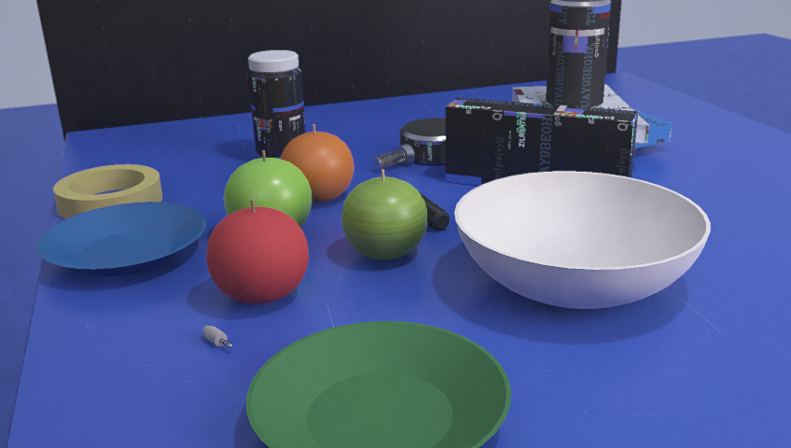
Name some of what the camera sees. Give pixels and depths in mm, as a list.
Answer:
- plate (121, 237): 766 mm

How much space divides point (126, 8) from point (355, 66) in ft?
1.113

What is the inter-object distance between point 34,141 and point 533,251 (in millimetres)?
4042

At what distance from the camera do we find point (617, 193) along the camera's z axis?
72.0 centimetres

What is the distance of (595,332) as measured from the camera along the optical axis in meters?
0.595

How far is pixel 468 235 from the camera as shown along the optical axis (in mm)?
612

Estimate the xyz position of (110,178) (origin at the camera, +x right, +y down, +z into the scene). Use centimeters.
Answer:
(-31.2, -5.0, 88.9)

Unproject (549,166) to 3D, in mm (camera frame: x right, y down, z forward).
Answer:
(159, -59, 834)

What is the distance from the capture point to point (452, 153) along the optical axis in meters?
0.870

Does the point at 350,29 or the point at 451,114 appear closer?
the point at 451,114

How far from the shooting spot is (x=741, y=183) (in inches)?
33.89

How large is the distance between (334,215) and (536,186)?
0.678 feet

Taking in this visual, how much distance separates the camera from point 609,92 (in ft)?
3.268

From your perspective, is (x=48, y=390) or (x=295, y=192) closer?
(x=48, y=390)

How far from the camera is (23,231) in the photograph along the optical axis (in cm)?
311.8

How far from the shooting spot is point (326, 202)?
2.772ft

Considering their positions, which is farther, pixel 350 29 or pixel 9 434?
pixel 350 29

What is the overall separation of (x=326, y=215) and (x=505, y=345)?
0.291m
